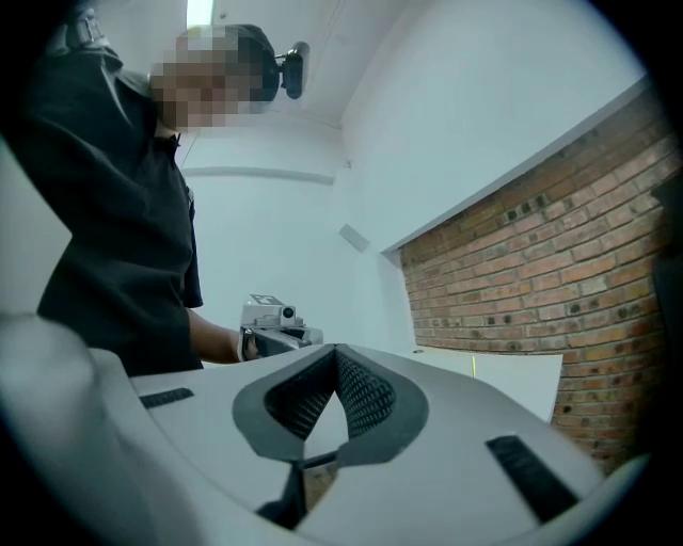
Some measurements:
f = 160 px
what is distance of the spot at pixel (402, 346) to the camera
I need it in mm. 956 millimeters
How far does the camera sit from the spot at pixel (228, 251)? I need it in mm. 884 millimeters
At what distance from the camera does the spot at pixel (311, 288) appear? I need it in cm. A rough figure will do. 101 centimeters
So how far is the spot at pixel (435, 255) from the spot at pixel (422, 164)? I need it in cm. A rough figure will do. 51 centimeters
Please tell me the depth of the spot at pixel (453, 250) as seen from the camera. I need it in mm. 746 millimeters
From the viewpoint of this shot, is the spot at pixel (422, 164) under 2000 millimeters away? yes
